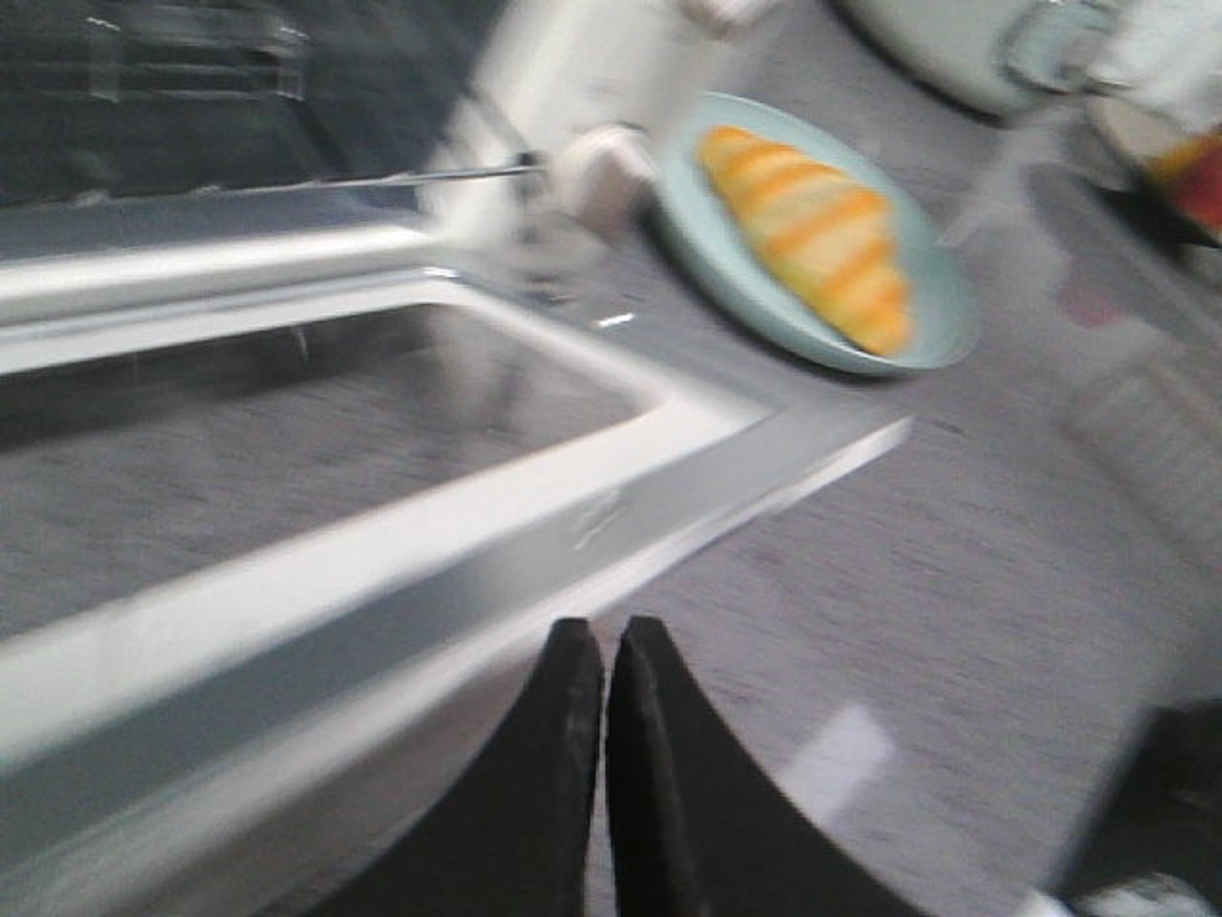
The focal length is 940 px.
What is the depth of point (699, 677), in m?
0.295
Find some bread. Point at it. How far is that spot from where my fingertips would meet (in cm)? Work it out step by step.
Where the fingertips would meet: at (608, 688), depth ≈ 11.6 cm
Bread: at (816, 228), depth ≈ 45.4 cm
Forward = object depth − fingertip depth = 45.4 − 11.6 = 33.8 cm
Right of the fingertips ≈ 9.9 cm
Down from the fingertips ≈ -12.5 cm
Straight-line distance = √(forward² + right² + down²) = √(33.8² + 9.9² + (-12.5)²) = 37.4 cm
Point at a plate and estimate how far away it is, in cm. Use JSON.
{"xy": [701, 234], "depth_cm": 44.6}
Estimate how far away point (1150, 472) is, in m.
0.508
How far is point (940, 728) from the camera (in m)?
0.327
